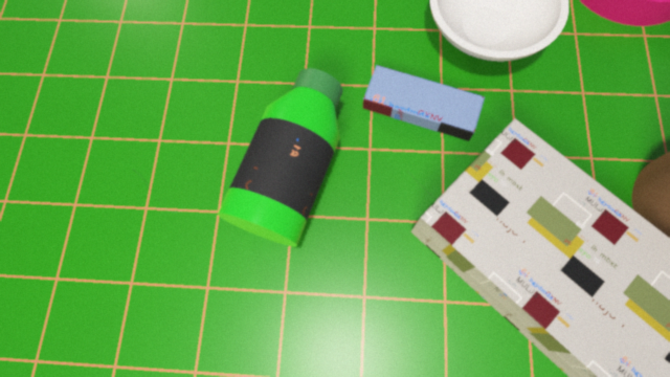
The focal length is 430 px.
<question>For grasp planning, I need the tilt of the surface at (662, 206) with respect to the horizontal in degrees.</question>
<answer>88</answer>
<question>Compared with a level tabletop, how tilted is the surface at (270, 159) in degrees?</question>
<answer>5</answer>
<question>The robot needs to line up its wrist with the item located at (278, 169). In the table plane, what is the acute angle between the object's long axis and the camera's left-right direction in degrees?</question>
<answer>70</answer>
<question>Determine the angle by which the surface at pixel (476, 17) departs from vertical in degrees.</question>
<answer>90</answer>
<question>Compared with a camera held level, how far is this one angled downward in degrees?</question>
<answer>72</answer>
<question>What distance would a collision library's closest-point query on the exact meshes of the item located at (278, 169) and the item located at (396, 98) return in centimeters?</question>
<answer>1.5</answer>
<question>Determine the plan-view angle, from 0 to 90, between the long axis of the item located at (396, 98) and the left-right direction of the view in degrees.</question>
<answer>20</answer>
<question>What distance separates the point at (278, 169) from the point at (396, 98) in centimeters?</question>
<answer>9.7</answer>
